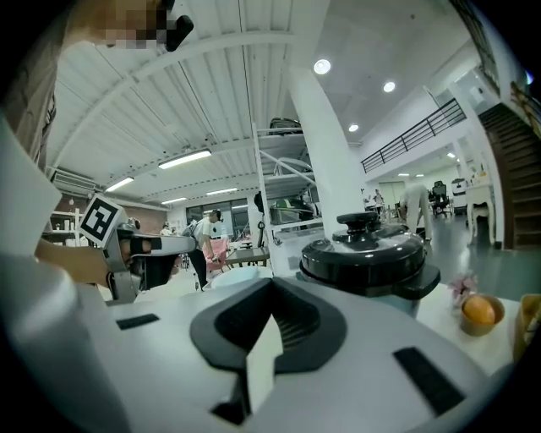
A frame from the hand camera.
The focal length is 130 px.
What's the camera depth reading for pixel x=170, y=189? Answer in a sentence. Answer: Pixel x=170, y=189 sits about 4.22 m away.
Tell me how far into the scene pixel x=167, y=205 sits, measured from the camera. Tell me briefly. Answer: Estimated at 4.60 m.
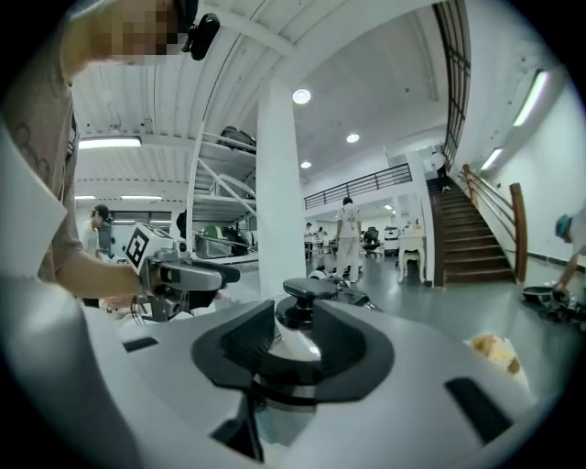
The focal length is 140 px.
What's the camera depth reading for pixel x=266, y=236? Answer in a sentence. Answer: Pixel x=266, y=236 sits about 0.87 m away.
Tell me how far into the scene pixel x=273, y=110 sits, measured from the camera. Tell me briefly. Answer: Estimated at 0.90 m.
